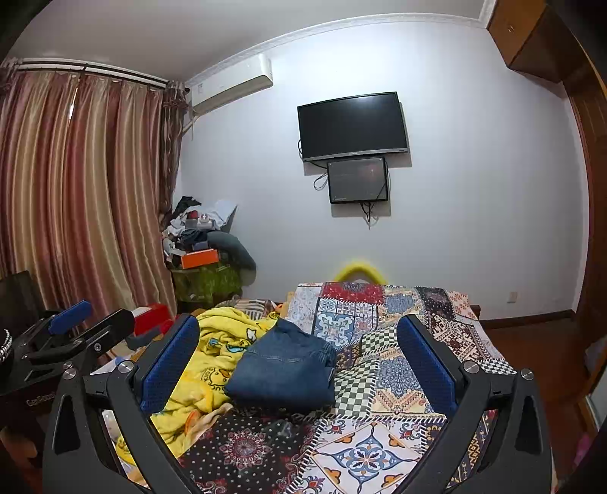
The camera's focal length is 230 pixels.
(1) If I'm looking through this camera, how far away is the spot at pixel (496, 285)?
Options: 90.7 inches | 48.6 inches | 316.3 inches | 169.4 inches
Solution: 48.6 inches
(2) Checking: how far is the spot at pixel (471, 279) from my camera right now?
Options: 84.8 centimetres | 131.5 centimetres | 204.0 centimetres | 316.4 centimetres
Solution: 131.5 centimetres
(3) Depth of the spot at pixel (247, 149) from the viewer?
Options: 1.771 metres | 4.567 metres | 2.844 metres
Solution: 1.771 metres
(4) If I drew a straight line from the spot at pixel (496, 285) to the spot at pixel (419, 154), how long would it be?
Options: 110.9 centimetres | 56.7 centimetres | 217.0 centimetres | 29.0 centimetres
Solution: 110.9 centimetres
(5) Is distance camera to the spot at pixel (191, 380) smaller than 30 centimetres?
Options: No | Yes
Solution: No
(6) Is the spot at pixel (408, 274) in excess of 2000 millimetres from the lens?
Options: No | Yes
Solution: No
